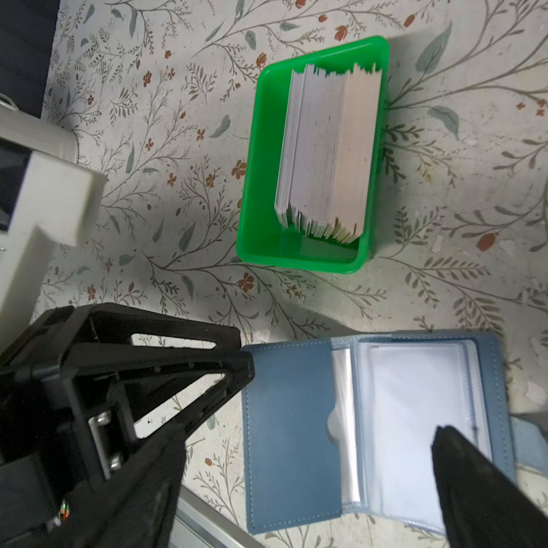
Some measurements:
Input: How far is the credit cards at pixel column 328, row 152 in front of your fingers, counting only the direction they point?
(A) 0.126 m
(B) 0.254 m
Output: (A) 0.126 m
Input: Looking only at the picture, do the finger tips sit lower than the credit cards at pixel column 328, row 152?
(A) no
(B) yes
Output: (B) yes
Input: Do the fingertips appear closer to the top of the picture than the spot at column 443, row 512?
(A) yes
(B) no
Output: (A) yes
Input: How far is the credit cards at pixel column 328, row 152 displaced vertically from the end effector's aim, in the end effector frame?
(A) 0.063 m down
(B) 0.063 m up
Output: (B) 0.063 m up
